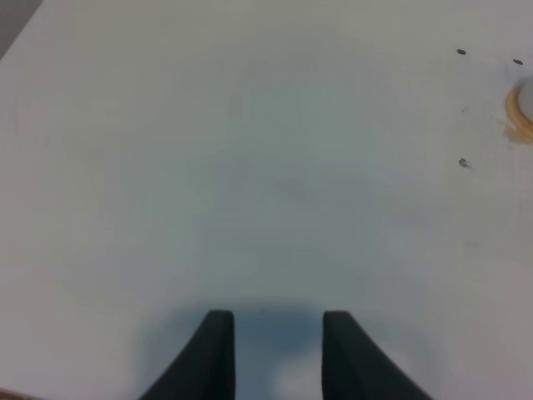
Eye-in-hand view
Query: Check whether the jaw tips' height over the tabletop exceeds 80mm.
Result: yes
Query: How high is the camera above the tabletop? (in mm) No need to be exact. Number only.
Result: 321
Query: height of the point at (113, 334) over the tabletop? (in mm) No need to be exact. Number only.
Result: 0
